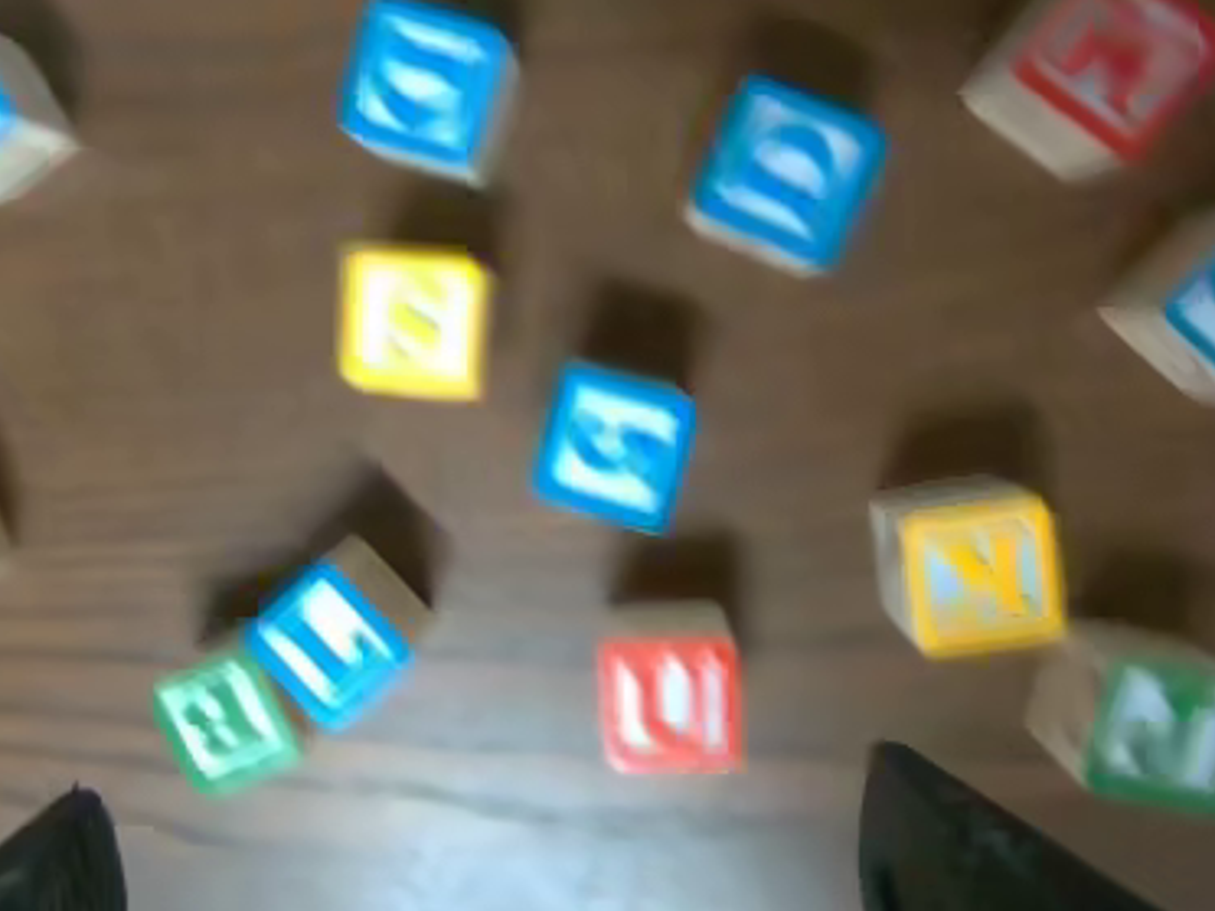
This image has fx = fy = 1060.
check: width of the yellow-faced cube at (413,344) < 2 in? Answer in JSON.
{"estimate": true}
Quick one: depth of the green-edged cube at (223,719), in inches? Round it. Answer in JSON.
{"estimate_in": 10}
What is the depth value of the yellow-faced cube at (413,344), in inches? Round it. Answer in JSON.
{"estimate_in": 9}
